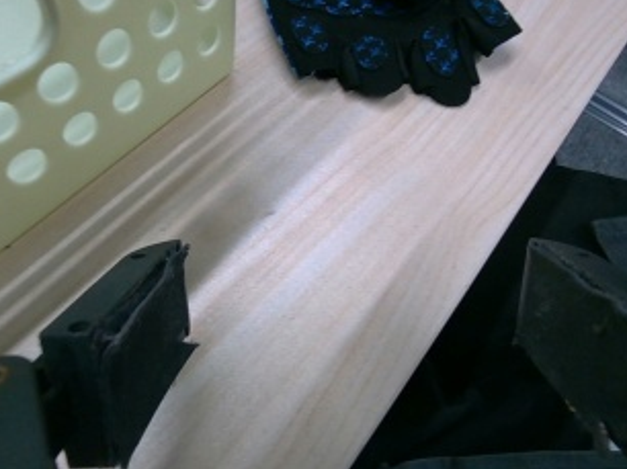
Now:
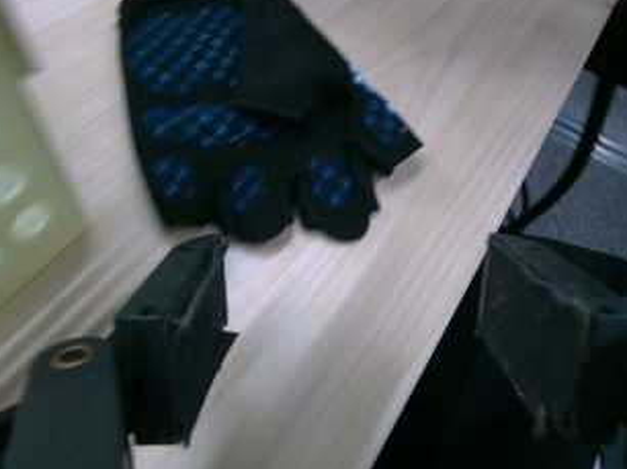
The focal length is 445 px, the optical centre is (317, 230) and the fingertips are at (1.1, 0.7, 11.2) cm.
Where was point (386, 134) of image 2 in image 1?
[491, 16]
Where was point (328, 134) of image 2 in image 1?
[438, 14]
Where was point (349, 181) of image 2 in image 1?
[456, 54]
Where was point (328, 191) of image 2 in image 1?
[440, 58]
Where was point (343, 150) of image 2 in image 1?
[452, 27]
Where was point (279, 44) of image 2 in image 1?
out of view
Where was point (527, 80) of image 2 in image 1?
out of view
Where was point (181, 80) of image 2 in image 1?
out of view
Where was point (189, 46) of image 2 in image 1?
out of view
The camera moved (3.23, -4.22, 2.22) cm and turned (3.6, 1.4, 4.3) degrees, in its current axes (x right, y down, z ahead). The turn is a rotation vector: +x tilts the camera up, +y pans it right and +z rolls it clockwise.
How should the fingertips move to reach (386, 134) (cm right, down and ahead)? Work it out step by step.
Same point in image 1: (491, 16)
Lens distortion: small
Corrected for the turn = (491, 16) rotated by (-3.6, -1.4, -4.3) degrees = (459, 40)
Disparity in y = 40 - 134 = -94 px
Pixels from centre = 40 - 230 = -190 px
Depth = (focal length * move down - pixels from centre * move ahead) / disparity = (445 * (-4.22) - (-190) * 2.22) / (-94) = (-1877.9 - (-421.8)) / (-94) = -1456.1 / (-94) = 15.5 cm
Right of the camera = (x - centre x) * depth / focal length = (386 - 317) * 15.5 / 445 = 2.4 cm
Down from the camera = (y - centre y) * depth / focal length = (134 - 230) * 15.5 / 445 = -3.3 cm
From the fingertips = (right, down, depth) - fingertips = (2.4, -3.3, 15.5) - (1.1, 0.7, 11.2) = (1.3, -4.0, 4.3) cm
Between the fingers? no
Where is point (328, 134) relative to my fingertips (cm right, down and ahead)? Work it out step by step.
Same point in image 1: (438, 14)
Lens distortion: small
Corrected for the turn = (438, 14) rotated by (-3.6, -1.4, -4.3) degrees = (408, 41)
Disparity in y = 41 - 134 = -93 px
Pixels from centre = 41 - 230 = -189 px
Depth = (focal length * move down - pixels from centre * move ahead) / disparity = (445 * (-4.22) - (-189) * 2.22) / (-93) = (-1877.9 - (-419.58)) / (-93) = -1458.32 / (-93) = 15.7 cm
Right of the camera = (x - centre x) * depth / focal length = (328 - 317) * 15.7 / 445 = 0.4 cm
Down from the camera = (y - centre y) * depth / focal length = (134 - 230) * 15.7 / 445 = -3.4 cm
From the fingertips = (right, down, depth) - fingertips = (0.4, -3.4, 15.7) - (1.1, 0.7, 11.2) = (-0.7, -4.1, 4.5) cm
Between the fingers? no
